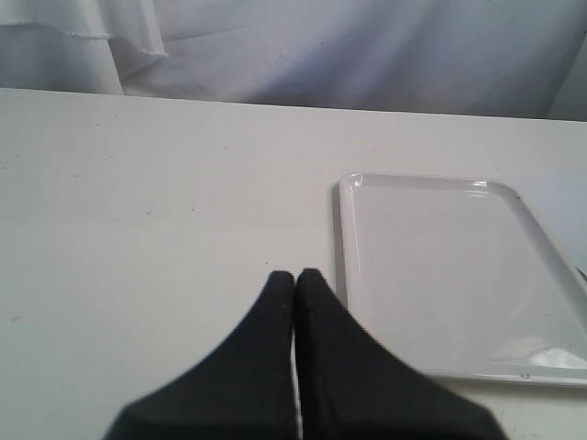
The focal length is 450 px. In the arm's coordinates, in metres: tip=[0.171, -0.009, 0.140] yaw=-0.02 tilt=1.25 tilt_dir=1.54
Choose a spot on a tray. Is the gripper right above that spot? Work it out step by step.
Tray: at (459, 283)
Going straight down, the gripper lands: below the image
Gap right in the image ≈ 0.147 m
Gap up in the image ≈ 0.180 m
Image right, in the arm's axes = (cos(yaw), sin(yaw)) = (cos(-0.02), sin(-0.02)) = (1.000, -0.020)
Image up, in the arm's axes = (-sin(yaw), cos(yaw)) = (0.020, 1.000)
Move = gap right × image right + gap up × image up = 0.147 × (1.000, -0.020) + 0.180 × (0.020, 1.000) = (0.151, 0.177) m
Goal = tip + move = (0.171, -0.009) + (0.151, 0.177) = (0.322, 0.168) m
Length of the move = √(0.151² + 0.177²) = 0.233 m
Lined up (within 0.02 m)? 0.233 ≥ 0.02, so no
